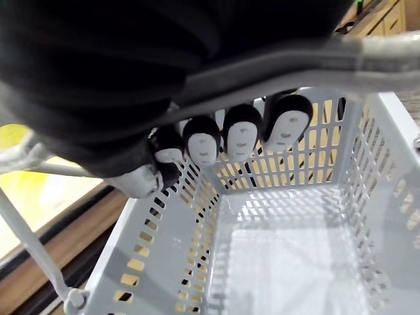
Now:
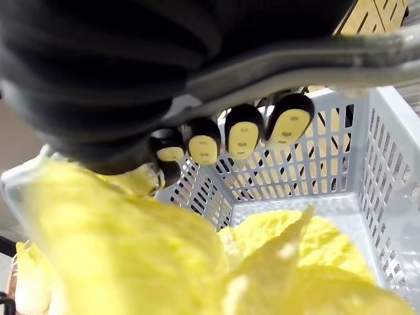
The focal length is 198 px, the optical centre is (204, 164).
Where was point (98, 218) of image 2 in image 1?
out of view
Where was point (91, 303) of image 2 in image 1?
out of view
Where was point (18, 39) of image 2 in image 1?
on the gripper
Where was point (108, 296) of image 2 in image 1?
out of view
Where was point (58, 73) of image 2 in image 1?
on the gripper
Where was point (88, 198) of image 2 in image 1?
out of view
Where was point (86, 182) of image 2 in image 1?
out of view
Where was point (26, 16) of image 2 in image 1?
on the gripper
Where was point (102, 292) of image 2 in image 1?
out of view
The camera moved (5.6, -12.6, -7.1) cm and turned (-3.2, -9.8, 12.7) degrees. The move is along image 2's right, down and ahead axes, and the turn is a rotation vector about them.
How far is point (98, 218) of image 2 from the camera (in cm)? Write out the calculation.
Match in image 1: out of view, so can't triangulate
Estimated depth ≈ 9.4 cm
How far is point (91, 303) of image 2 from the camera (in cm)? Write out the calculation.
Match in image 1: out of view, so can't triangulate
Estimated depth ≈ 8.3 cm
